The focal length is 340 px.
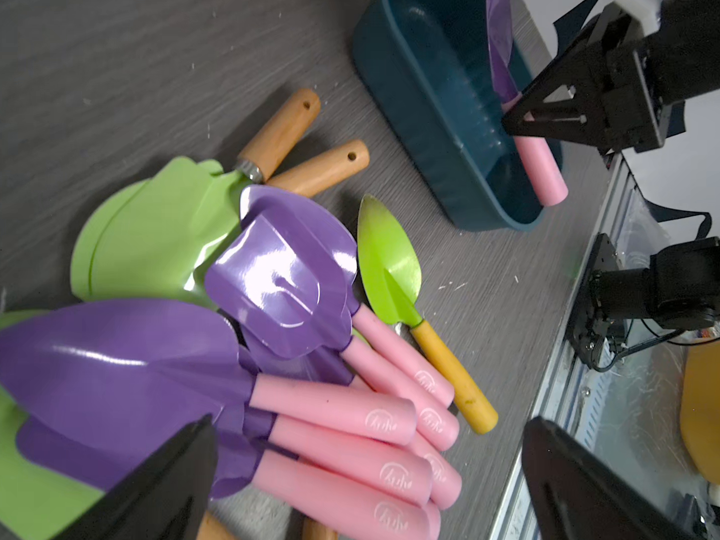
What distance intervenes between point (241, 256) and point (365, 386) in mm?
115

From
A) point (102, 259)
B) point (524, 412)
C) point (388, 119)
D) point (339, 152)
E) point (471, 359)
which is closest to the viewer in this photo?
point (102, 259)

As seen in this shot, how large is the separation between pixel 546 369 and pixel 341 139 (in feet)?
1.107

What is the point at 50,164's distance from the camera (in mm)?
174

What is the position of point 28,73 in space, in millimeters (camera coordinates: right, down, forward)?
(-174, -97, 172)

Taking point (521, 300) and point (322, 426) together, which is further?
point (521, 300)

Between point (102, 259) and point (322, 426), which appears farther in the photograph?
point (322, 426)

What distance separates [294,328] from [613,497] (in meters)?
0.178

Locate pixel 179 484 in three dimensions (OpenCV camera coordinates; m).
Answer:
(-0.045, 0.050, 0.087)

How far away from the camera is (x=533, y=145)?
0.896 feet

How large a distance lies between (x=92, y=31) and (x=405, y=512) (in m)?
0.314

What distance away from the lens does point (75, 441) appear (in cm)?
15.0

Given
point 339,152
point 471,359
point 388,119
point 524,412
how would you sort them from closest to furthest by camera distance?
point 339,152
point 388,119
point 471,359
point 524,412

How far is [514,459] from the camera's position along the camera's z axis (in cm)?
34.8

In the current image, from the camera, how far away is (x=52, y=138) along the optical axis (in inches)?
6.91

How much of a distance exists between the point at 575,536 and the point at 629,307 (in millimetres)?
461

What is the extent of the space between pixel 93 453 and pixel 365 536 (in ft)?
0.450

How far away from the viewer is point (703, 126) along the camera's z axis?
52.5 centimetres

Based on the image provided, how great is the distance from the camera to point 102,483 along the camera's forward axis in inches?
5.94

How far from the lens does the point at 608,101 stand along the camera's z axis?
19.5cm

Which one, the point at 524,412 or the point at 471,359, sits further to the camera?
the point at 524,412

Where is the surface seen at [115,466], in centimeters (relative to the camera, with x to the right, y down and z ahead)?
(-11.0, 8.3, 15.7)

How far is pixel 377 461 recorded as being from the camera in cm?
20.2
